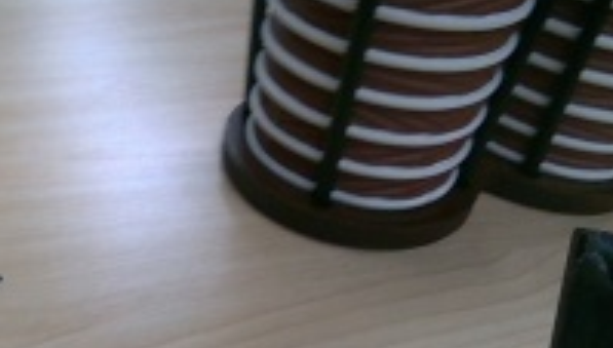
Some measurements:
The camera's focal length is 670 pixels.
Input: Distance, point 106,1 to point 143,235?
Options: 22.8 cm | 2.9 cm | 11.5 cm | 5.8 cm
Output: 22.8 cm
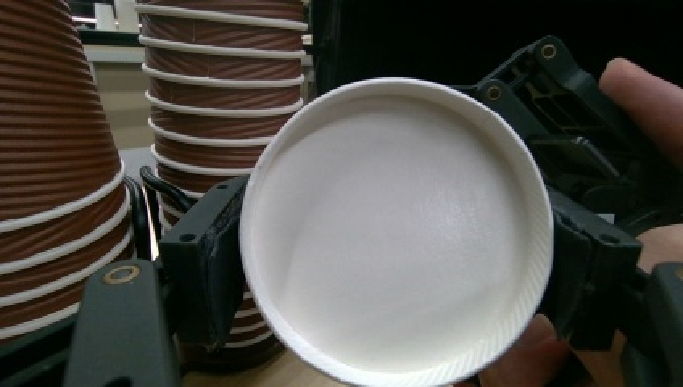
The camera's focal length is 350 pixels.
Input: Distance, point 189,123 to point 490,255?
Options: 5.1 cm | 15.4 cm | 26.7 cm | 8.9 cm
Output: 15.4 cm
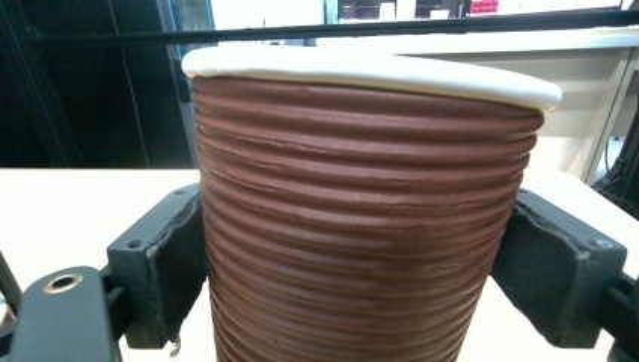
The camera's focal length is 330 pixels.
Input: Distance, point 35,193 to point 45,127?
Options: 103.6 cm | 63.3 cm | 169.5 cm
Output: 103.6 cm
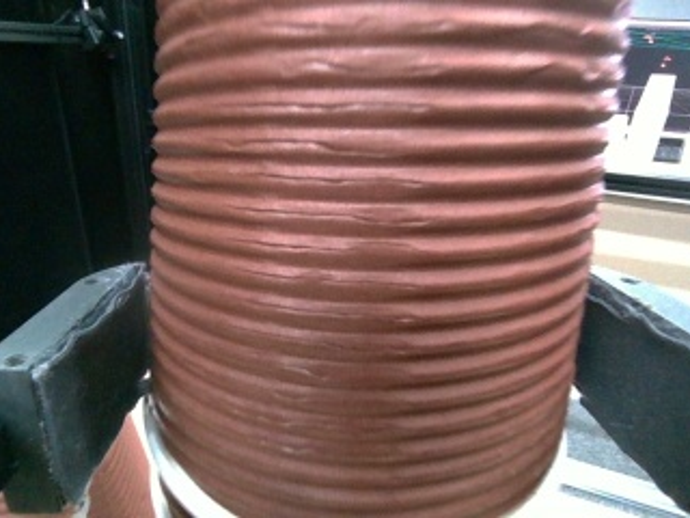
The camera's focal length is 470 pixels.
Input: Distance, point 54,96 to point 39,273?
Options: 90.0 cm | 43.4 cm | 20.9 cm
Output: 43.4 cm
